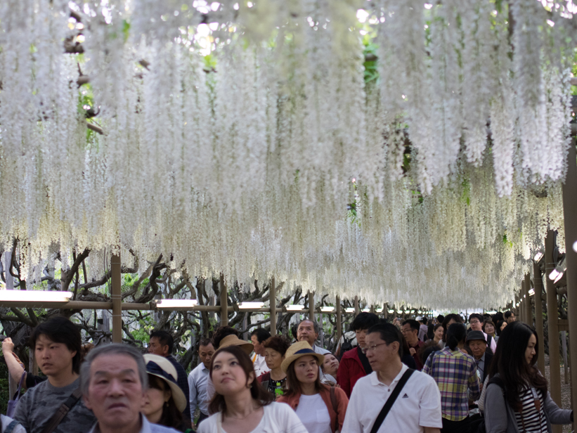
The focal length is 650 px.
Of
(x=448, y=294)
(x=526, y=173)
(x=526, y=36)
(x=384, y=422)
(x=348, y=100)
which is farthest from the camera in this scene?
(x=448, y=294)

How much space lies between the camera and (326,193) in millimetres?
5783

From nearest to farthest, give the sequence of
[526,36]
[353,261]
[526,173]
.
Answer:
[526,36], [526,173], [353,261]

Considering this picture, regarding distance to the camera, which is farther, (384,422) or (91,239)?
(91,239)

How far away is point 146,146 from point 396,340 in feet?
6.87

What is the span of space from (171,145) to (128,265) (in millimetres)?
7315

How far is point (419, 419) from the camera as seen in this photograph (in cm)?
343

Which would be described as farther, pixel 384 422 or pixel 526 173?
pixel 526 173

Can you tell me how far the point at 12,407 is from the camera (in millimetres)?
3585

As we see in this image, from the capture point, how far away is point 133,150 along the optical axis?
15.6 feet

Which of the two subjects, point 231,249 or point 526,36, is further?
point 231,249

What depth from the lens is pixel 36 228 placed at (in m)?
6.23

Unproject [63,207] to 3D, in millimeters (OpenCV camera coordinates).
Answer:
(-2090, -82, 5930)

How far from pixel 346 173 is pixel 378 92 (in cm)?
64

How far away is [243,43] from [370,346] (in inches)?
70.1

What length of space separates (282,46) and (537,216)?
6706mm

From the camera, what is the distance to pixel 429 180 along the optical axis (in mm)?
3910

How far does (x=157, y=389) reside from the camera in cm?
272

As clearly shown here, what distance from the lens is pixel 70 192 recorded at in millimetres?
5845

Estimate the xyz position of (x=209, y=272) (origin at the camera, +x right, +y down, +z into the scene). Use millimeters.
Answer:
(-1216, 855, 9849)

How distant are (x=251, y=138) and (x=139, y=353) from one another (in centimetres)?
156

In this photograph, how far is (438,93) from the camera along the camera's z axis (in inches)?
101

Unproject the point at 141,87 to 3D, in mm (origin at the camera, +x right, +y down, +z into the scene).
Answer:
(-995, -873, 4349)
